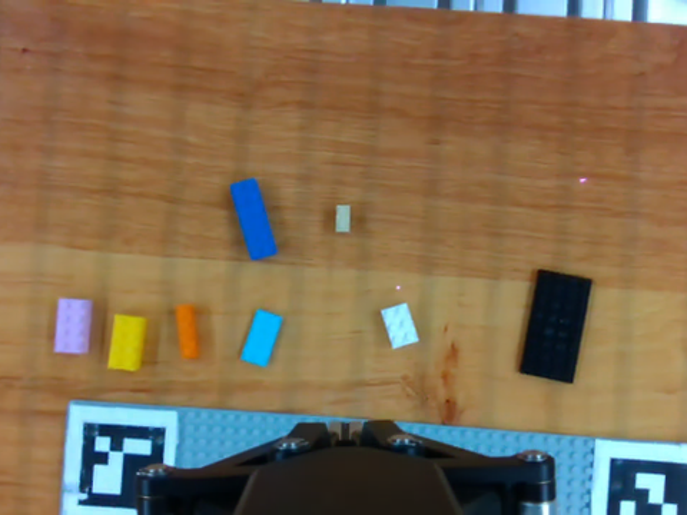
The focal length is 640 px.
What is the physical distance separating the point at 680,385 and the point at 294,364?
23.5 centimetres

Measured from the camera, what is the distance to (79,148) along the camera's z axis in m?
0.407

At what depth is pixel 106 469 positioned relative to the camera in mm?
393

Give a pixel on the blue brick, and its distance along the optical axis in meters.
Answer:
[252,221], 0.391 meters

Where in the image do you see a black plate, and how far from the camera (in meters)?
(556, 325), 0.389 meters

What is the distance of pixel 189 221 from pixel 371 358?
141 millimetres

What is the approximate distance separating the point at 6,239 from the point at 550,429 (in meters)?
0.354

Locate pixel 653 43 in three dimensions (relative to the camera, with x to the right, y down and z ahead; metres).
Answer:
(0.190, -0.131, 0.398)

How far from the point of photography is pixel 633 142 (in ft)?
1.300

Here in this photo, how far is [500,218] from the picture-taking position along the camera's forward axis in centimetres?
39.7

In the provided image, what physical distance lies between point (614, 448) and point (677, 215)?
0.480 ft

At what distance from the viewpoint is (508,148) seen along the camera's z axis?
39.8 centimetres

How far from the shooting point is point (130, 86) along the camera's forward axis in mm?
407

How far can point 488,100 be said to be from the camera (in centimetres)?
40.0

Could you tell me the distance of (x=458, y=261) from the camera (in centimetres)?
39.7

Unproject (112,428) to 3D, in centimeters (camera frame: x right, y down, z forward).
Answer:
(-14.0, 10.4, 39.4)
